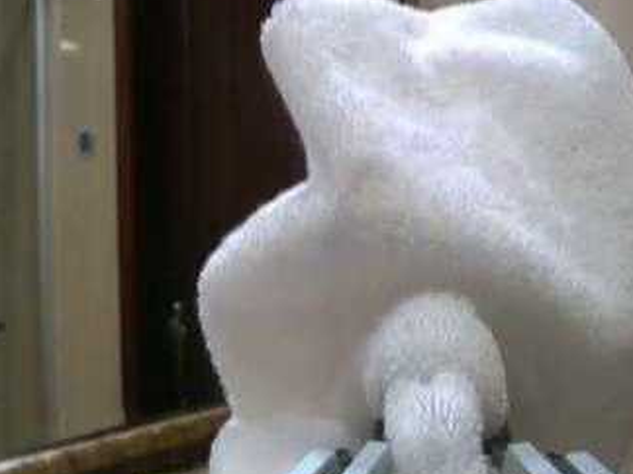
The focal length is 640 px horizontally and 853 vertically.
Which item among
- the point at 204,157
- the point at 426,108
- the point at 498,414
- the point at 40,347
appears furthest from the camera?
the point at 40,347

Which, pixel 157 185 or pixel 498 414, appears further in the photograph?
pixel 157 185

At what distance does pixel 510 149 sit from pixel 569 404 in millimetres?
64

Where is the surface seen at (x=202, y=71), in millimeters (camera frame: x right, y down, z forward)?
(-299, -337, 1784)

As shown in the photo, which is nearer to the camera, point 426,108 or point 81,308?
point 426,108

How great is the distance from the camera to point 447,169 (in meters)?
0.19

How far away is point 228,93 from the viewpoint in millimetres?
1706

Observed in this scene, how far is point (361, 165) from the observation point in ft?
0.64

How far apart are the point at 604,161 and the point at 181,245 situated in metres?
1.70

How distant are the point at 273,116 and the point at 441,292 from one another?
4.628 feet

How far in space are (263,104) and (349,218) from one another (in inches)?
56.65

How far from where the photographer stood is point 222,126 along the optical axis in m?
1.73

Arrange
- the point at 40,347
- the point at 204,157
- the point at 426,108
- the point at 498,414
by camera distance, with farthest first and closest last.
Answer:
the point at 40,347 → the point at 204,157 → the point at 426,108 → the point at 498,414

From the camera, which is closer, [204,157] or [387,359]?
[387,359]

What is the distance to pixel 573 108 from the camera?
0.665 feet

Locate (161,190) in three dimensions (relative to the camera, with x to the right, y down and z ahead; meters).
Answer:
(-0.421, -0.098, 1.857)

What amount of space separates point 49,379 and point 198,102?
2.738 ft

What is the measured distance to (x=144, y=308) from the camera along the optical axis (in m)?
1.82

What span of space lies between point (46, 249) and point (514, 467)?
213.7cm

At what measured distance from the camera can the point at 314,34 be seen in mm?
222

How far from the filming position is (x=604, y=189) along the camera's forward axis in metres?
0.20

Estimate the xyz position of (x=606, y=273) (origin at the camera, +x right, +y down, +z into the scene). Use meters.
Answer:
(0.090, 0.008, 0.188)

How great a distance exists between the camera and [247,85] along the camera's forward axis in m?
1.65
